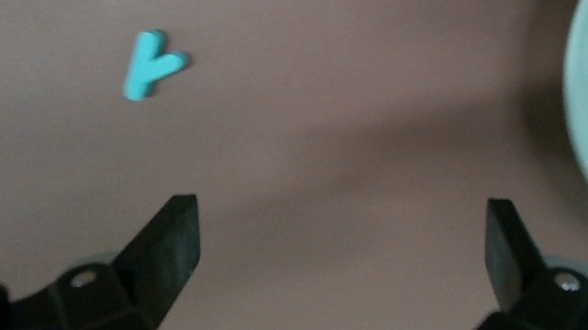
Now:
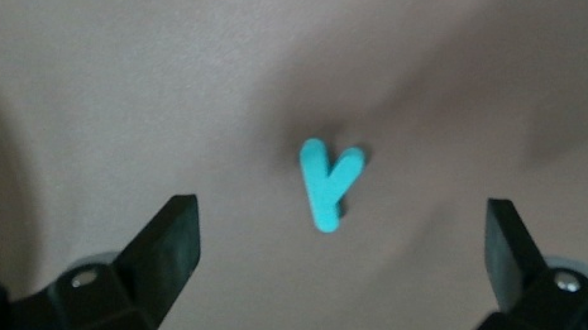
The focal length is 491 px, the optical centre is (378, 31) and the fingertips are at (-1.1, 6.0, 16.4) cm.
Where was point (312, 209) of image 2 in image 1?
[126, 77]
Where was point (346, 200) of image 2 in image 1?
[157, 85]
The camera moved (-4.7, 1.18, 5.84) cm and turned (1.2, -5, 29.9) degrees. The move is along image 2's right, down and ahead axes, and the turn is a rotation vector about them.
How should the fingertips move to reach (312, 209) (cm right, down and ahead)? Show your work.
Match in image 1: (126, 77)
Lens distortion: small
With the camera's turn undone = (126, 77) rotated by (-1.2, 5, -29.9) degrees = (232, 190)
Disparity in x = 232 - 312 = -80 px
Pixels from centre = 232 - 378 = -146 px
Depth = (focal length * move right - pixels from centre * move ahead) / disparity = (491 * (-4.7) - (-146) * 5.84) / (-80) = (-2307.7 - (-852.64)) / (-80) = -1455.06 / (-80) = 18.2 cm
Right of the camera = (x - centre x) * depth / focal length = (312 - 378) * 18.2 / 491 = -2.4 cm
Down from the camera = (y - centre y) * depth / focal length = (209 - 31) * 18.2 / 491 = 6.6 cm
From the fingertips = (right, down, depth) - fingertips = (-2.4, 6.6, 18.2) - (-1.1, 6.0, 16.4) = (-1.3, 0.6, 1.8) cm
Between the fingers? no
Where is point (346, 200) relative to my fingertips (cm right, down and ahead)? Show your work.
Match in image 1: (157, 85)
Lens distortion: small
With the camera's turn undone = (157, 85) rotated by (-1.2, 5, -29.9) degrees = (261, 183)
Disparity in x = 261 - 346 = -85 px
Pixels from centre = 261 - 378 = -117 px
Depth = (focal length * move right - pixels from centre * move ahead) / disparity = (491 * (-4.7) - (-117) * 5.84) / (-85) = (-2307.7 - (-683.28)) / (-85) = -1624.42 / (-85) = 19.1 cm
Right of the camera = (x - centre x) * depth / focal length = (346 - 378) * 19.1 / 491 = -1.2 cm
Down from the camera = (y - centre y) * depth / focal length = (200 - 31) * 19.1 / 491 = 6.6 cm
From the fingertips = (right, down, depth) - fingertips = (-1.2, 6.6, 19.1) - (-1.1, 6.0, 16.4) = (-0.1, 0.6, 2.7) cm
Between the fingers? no
